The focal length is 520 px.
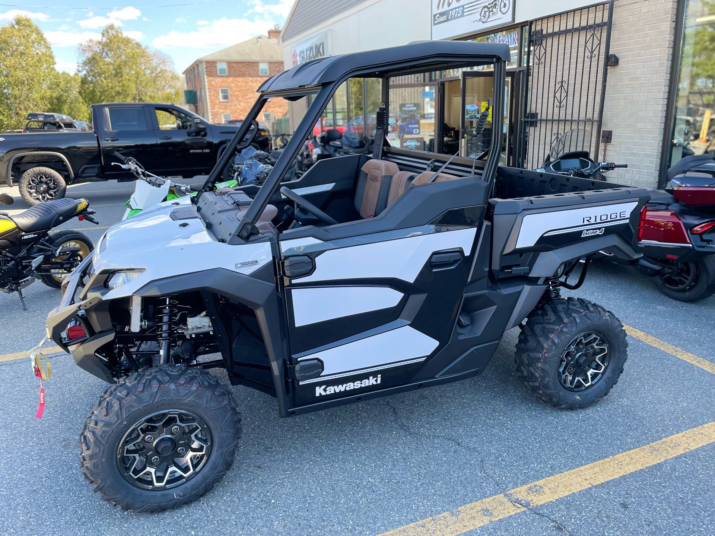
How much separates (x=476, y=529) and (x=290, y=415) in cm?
106

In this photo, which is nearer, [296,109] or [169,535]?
[169,535]

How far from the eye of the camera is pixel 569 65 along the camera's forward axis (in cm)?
793

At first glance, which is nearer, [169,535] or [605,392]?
[169,535]

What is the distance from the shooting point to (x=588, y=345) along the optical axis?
10.6 feet

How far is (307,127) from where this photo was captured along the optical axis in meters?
2.45

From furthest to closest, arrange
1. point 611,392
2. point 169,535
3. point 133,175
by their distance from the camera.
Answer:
point 133,175 → point 611,392 → point 169,535

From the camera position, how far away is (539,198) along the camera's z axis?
2988mm

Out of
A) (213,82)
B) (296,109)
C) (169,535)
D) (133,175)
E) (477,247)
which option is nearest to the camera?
(169,535)

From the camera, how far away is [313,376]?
8.78 ft

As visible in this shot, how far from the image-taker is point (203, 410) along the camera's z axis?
2508mm

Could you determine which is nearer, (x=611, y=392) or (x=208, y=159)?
(x=611, y=392)

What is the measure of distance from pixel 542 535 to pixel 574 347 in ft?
4.01

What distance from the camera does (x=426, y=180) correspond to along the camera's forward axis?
3090mm

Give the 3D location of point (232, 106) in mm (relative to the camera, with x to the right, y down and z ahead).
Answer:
(-12714, -16379, 52531)

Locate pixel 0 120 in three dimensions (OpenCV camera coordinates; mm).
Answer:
(-18086, -7482, 26234)

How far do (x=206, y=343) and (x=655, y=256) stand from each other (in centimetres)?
400

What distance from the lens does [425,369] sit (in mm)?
2928

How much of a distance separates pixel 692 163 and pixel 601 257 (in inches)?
47.0

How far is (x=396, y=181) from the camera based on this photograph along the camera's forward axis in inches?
139

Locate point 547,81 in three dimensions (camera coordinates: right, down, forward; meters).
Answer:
(3.13, -3.07, 8.54)

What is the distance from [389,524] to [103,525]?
137cm

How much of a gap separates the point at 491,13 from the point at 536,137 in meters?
2.45
